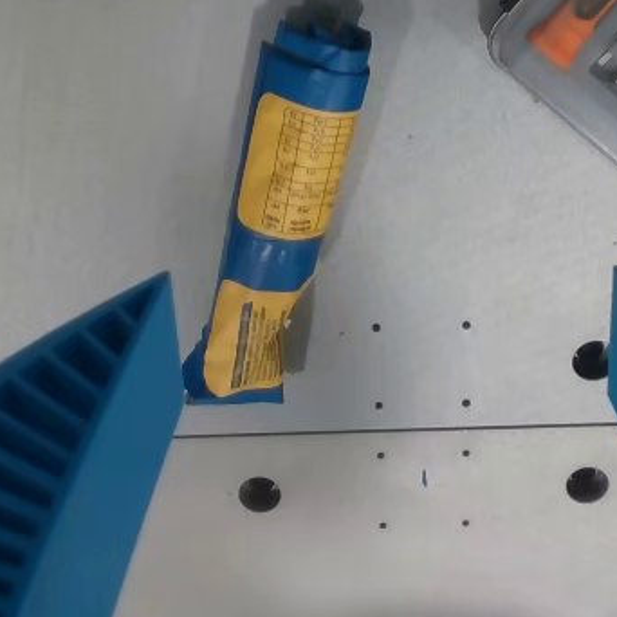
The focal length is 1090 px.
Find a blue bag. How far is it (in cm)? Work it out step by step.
Position in the image: (285, 202)
Endpoints: (232, 400), (330, 4)
Size in the image = √((330 - 232)² + (400 - 4)²) = 408 px
Real size ≈ 14.9 cm
Distance = focal length · real size / size in the image = 1090 · 14.9 / 408 = 39.8 cm
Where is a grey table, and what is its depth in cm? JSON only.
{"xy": [0, 58], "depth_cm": 38.4}
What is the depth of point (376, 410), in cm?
45.1
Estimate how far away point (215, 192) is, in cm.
40.7
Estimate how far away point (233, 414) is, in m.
0.450
